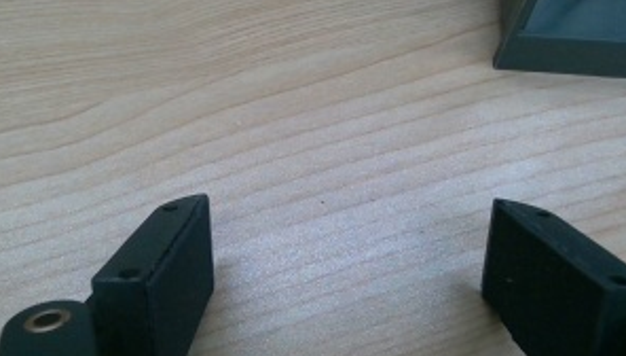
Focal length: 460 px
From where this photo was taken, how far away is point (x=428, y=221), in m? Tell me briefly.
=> Measured from the camera, point (x=428, y=221) is 0.119 m away.
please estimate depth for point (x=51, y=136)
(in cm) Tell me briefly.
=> Point (x=51, y=136) sits 12.8 cm from the camera.
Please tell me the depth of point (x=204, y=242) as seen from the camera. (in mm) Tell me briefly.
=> From the viewpoint of this photo, point (x=204, y=242) is 87 mm away.
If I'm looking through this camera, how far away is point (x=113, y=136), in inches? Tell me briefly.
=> From where the picture was taken, point (x=113, y=136) is about 5.1 in away.
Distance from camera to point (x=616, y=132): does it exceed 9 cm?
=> Yes.
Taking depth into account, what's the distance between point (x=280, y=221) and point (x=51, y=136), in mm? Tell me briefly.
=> The actual distance between point (x=280, y=221) and point (x=51, y=136) is close to 70 mm.
